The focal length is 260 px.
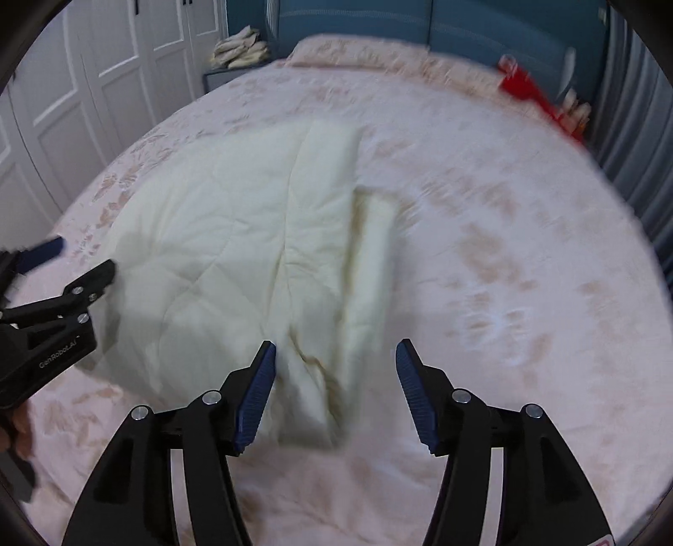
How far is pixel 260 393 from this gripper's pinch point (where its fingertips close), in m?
0.050

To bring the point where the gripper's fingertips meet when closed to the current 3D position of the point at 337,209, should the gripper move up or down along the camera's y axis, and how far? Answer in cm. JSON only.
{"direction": "up", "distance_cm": 8.4}

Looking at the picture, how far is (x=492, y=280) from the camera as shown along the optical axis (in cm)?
28.0

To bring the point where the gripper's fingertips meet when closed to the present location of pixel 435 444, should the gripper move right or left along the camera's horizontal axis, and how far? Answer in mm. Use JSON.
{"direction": "right", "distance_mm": 26}

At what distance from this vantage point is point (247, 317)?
132 mm

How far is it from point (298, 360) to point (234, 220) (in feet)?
0.317

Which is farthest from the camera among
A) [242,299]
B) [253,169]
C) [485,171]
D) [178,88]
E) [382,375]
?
[178,88]

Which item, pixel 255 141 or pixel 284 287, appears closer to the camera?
pixel 284 287

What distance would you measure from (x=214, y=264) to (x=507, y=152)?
2.310ft

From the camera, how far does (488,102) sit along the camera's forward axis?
0.816 meters

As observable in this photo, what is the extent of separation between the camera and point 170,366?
0.394 feet

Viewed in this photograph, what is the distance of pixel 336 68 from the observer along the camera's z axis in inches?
34.69

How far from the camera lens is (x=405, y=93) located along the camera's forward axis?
68.7cm

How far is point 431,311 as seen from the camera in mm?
256

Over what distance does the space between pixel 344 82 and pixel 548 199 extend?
75.8 centimetres

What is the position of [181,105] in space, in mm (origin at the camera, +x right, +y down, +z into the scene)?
(-969, -1100, 1118)

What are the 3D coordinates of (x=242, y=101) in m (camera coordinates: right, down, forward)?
(-0.284, -0.542, 0.606)

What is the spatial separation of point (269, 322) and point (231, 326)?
21 millimetres

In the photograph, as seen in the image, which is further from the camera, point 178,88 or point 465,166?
point 178,88

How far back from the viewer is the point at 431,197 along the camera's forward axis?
36.0 cm

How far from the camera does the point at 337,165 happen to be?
0.176 m

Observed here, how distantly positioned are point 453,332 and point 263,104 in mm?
715

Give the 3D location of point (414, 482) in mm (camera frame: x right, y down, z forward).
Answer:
(65, 167, 164)

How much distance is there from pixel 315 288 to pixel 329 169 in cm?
9.0

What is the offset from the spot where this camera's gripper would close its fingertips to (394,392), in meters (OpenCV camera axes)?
(0.048, 0.059, 0.081)

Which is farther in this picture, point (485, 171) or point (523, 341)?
point (485, 171)

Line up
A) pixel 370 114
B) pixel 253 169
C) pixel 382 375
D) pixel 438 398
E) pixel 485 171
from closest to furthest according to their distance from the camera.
pixel 438 398
pixel 253 169
pixel 382 375
pixel 485 171
pixel 370 114
